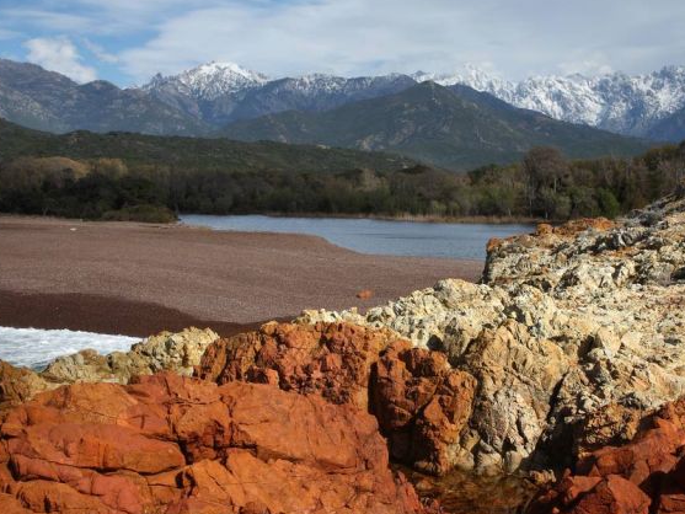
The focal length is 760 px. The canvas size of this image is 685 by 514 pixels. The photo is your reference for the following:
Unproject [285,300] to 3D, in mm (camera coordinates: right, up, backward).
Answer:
(-1862, -1480, -25865)

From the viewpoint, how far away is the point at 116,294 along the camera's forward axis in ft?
85.6

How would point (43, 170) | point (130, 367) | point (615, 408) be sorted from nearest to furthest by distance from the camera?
point (615, 408), point (130, 367), point (43, 170)

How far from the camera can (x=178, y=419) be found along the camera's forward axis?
6985mm

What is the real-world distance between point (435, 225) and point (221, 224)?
20.8 meters

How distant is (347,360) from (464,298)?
3.34 meters

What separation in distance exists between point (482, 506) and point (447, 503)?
412 millimetres

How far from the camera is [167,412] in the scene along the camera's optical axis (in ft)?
23.2

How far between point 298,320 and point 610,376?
4.80 meters

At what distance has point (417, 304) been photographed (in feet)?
40.3

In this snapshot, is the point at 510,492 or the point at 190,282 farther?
the point at 190,282

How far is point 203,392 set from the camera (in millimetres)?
7442

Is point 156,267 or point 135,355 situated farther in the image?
point 156,267

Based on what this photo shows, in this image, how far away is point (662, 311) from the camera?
461 inches

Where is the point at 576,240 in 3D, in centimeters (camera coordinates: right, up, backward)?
(642, 46, -2049)

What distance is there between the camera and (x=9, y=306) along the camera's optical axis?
2405 cm

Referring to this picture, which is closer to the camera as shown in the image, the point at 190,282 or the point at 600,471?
the point at 600,471

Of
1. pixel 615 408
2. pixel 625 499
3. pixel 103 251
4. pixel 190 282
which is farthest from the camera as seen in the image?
pixel 103 251

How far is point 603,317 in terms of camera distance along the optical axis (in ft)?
37.4

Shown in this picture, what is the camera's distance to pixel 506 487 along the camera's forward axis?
888 cm

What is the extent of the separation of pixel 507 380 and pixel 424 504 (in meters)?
2.20

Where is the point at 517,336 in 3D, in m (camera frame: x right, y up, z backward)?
(2.35, -1.07, -10.06)

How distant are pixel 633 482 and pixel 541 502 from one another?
2.74 feet
